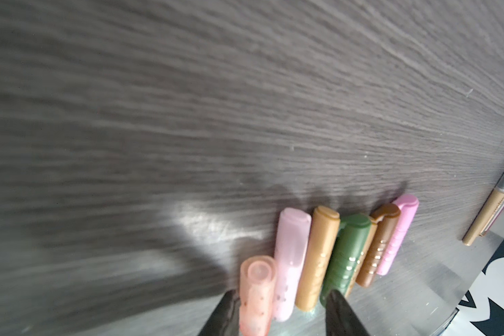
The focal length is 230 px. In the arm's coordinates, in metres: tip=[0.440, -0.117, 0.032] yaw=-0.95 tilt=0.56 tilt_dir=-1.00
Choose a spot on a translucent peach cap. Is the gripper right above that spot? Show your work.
Translucent peach cap: pixel (256, 298)
Where the gripper would land: (273, 297)
Error right in the image ≈ -0.007 m
Error up in the image ≈ 0.004 m
Image right, in the arm's axes = (cos(yaw), sin(yaw)) = (cos(-0.95), sin(-0.95)) = (0.582, -0.813)
Image up, in the arm's axes = (-sin(yaw), cos(yaw)) = (0.813, 0.582)
Move = error right × image right + error up × image up = -0.007 × (0.582, -0.813) + 0.004 × (0.813, 0.582) = (-0.001, 0.008) m
Goal = tip + move = (0.440, -0.117) + (-0.001, 0.008) = (0.439, -0.109) m
Distance to move = √((-0.001)² + 0.008²) = 0.008 m
Lined up (within 0.02 m)? 0.008 < 0.02, so yes
